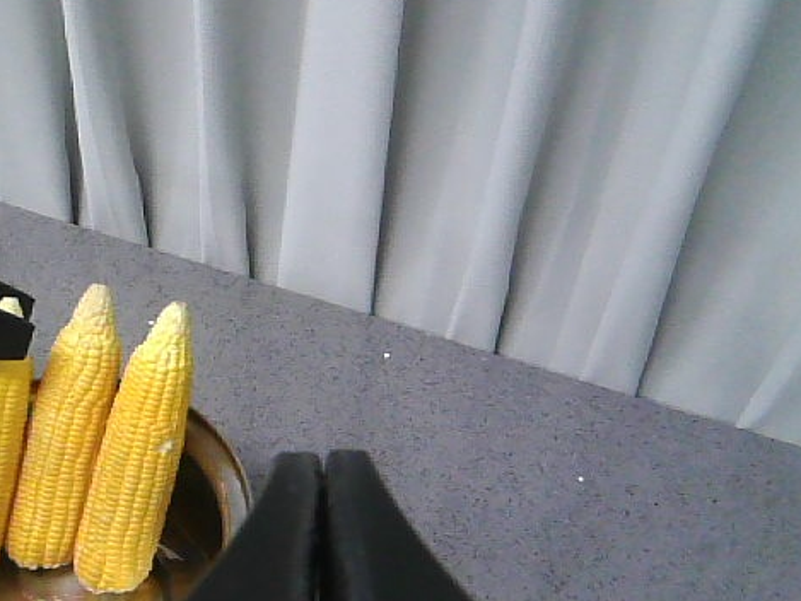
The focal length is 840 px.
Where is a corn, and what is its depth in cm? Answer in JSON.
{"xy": [144, 436], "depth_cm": 48.9}
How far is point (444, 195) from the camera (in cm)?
72.8
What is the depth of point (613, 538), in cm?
64.3
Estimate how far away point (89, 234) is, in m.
0.902
